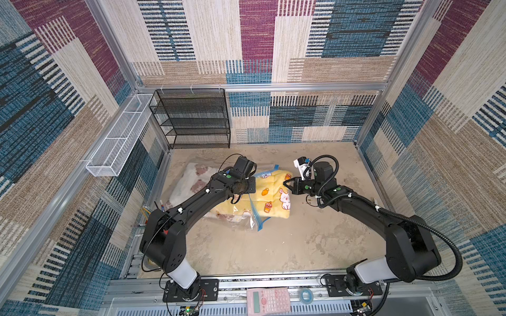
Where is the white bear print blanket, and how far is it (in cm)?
(195, 174), 103.9 cm
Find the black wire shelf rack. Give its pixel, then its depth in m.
(188, 119), 1.125 m
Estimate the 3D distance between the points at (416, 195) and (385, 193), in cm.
20.4
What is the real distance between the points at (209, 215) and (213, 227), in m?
0.054
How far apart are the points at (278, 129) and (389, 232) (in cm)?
83.9
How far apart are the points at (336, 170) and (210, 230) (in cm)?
59.3
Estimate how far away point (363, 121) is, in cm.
115.0
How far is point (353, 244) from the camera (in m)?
0.857
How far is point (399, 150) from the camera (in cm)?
91.7
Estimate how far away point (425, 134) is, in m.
0.770
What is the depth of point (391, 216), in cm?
49.7
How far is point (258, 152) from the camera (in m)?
1.197
